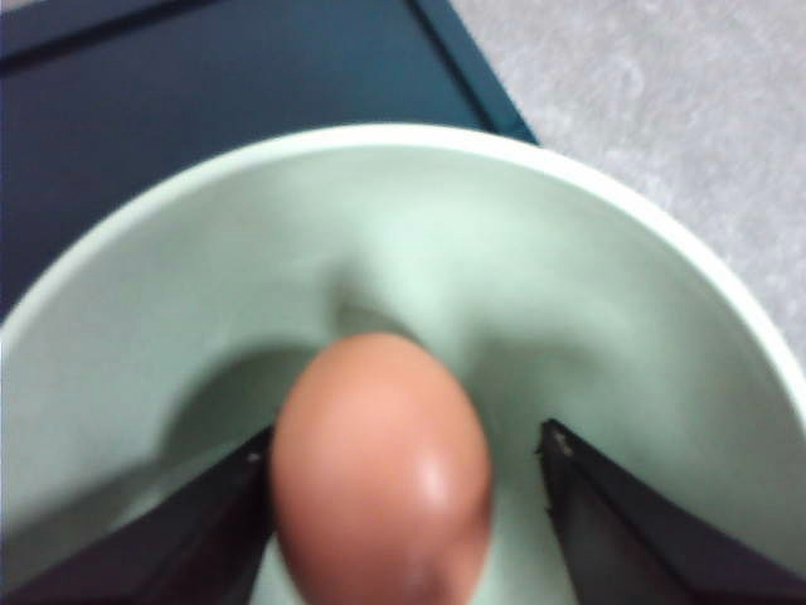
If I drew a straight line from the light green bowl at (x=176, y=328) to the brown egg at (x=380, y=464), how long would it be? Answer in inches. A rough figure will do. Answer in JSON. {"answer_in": 2}
